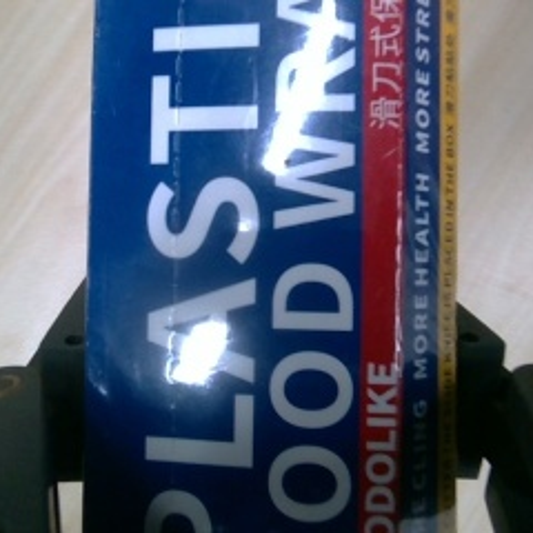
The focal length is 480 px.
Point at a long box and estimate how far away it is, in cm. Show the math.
Position in the image: (272, 276)
Edges: (89, 266), (454, 266)
Apparent size = 454 − 89 = 365 px
True size ≈ 5.3 cm
Depth = focal length × true size ÷ apparent size = 480 × 5.3 ÷ 365 = 7.0 cm
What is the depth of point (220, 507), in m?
0.07
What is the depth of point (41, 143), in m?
0.20
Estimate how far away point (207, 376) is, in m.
0.07
